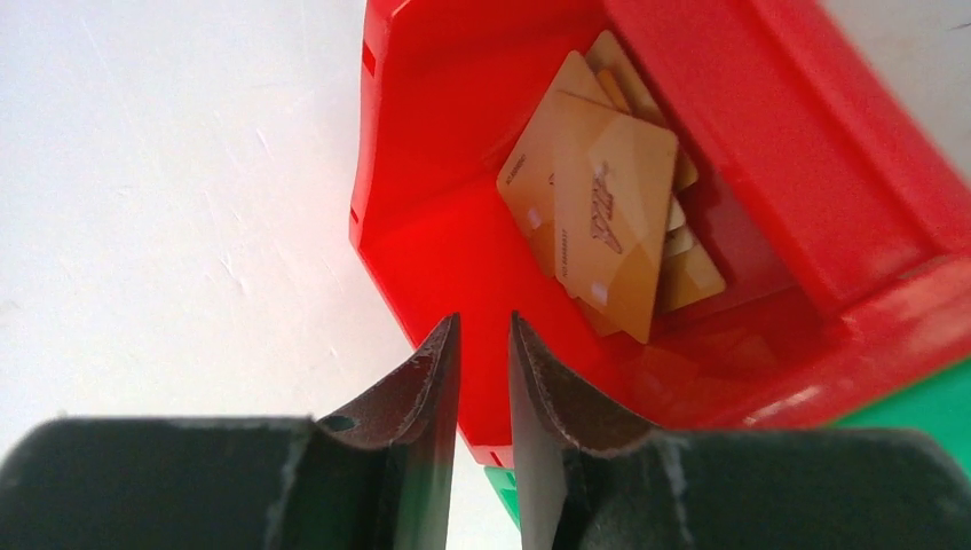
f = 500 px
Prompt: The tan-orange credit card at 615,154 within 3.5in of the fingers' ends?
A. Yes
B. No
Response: A.

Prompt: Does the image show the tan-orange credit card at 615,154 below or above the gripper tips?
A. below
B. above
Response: B.

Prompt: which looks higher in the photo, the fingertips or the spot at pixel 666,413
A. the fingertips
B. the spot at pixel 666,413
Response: A.

